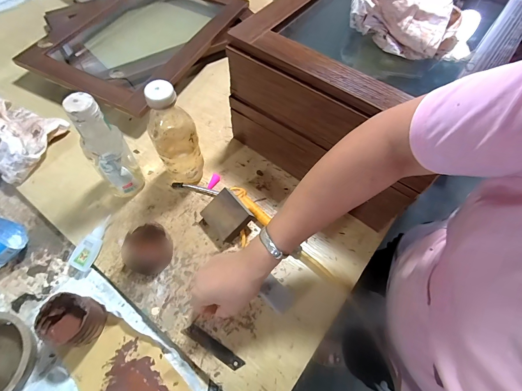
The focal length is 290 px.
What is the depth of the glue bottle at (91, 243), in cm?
48.8
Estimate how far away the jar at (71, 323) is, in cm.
41.8
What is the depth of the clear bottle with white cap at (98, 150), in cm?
46.8
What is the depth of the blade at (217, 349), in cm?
42.3
